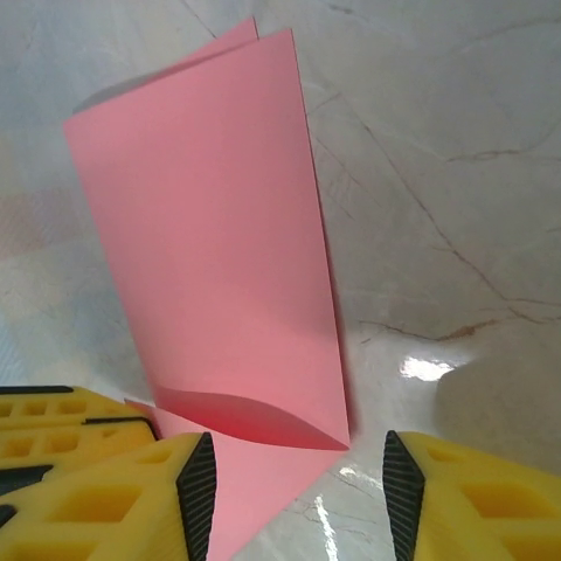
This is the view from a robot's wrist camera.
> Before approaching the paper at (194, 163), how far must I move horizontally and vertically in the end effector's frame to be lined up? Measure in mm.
left by 27 and up by 47
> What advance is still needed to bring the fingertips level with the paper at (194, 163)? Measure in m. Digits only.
0.055
